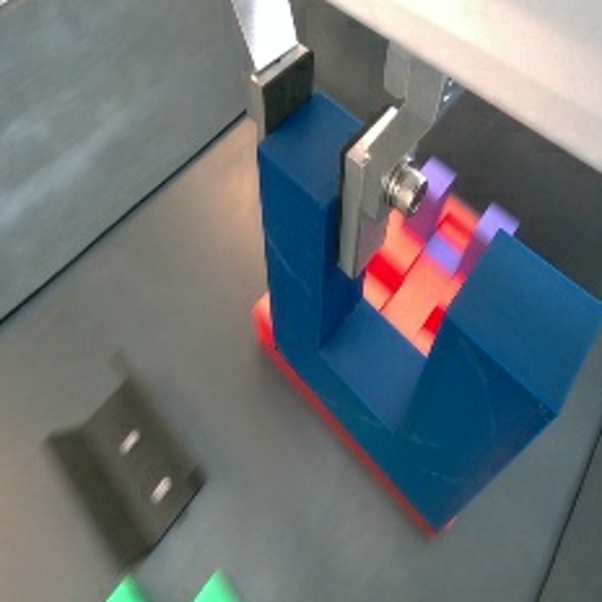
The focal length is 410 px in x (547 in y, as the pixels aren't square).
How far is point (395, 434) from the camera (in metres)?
0.148

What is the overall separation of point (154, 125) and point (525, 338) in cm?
53.0

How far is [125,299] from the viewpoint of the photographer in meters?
0.468

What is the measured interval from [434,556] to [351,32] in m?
0.488

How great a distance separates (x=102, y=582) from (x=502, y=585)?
0.356 meters

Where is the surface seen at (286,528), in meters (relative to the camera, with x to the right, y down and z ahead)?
(-0.013, 0.158, 0.376)

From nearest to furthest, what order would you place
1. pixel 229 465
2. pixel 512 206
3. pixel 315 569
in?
pixel 315 569 < pixel 229 465 < pixel 512 206

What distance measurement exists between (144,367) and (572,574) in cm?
43.2

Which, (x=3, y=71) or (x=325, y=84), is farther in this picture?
(x=325, y=84)

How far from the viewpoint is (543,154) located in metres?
0.455

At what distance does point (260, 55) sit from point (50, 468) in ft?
1.308

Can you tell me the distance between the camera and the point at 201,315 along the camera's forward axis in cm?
46.3

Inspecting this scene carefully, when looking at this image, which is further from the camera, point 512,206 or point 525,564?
point 512,206

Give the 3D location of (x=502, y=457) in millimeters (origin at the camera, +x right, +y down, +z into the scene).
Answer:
(54, 32, 109)

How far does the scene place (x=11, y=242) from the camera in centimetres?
45.0

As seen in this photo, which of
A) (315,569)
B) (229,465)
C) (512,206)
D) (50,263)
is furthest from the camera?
(512,206)

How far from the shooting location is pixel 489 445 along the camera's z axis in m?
0.110

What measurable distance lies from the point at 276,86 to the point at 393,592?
1.144 ft

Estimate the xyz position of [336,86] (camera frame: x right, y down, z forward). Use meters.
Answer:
(0.053, -0.242, 0.607)

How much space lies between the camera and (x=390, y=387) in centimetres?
15.9

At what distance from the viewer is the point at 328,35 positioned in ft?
1.892

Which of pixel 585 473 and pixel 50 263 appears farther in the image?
pixel 50 263

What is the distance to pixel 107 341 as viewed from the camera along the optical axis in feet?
1.466
